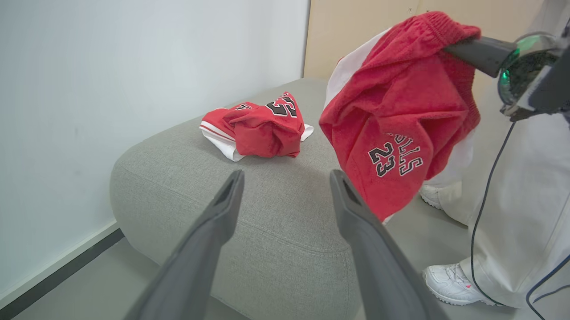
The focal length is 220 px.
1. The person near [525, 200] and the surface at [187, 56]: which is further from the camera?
the surface at [187, 56]
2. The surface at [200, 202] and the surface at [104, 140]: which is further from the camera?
the surface at [104, 140]
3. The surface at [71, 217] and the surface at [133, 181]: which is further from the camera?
the surface at [71, 217]
